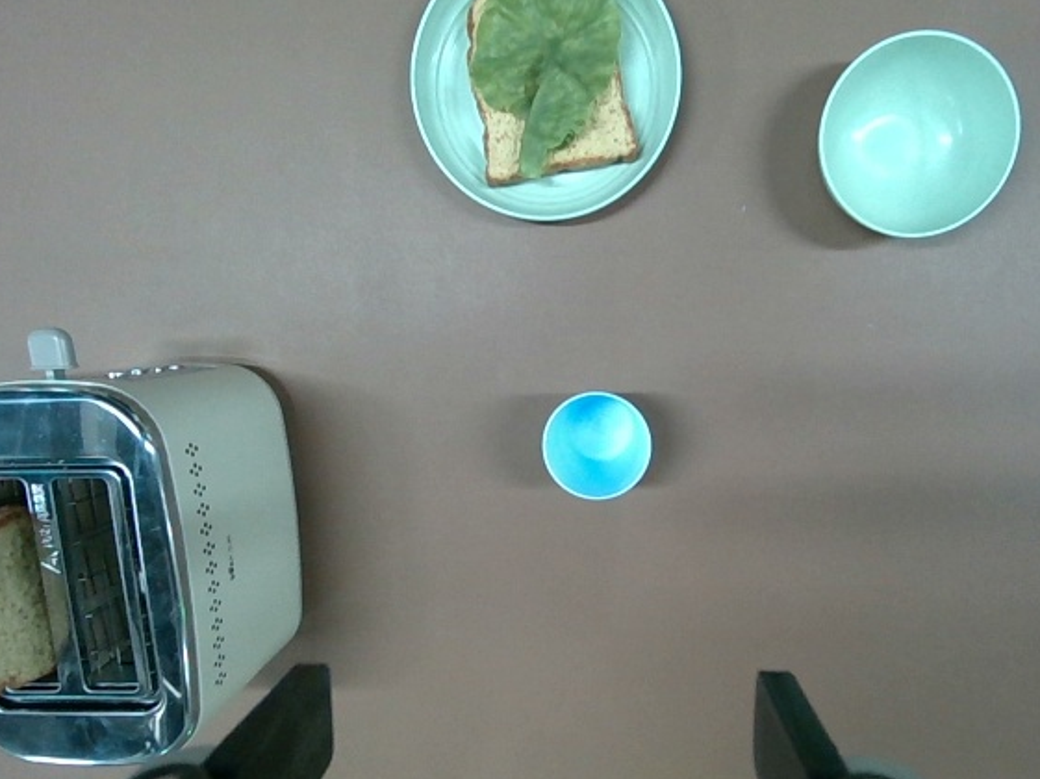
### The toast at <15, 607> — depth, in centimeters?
44.5

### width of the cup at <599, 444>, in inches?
3.3

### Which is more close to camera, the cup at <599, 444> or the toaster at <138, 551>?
toaster

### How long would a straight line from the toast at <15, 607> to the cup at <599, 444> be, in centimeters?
40.5

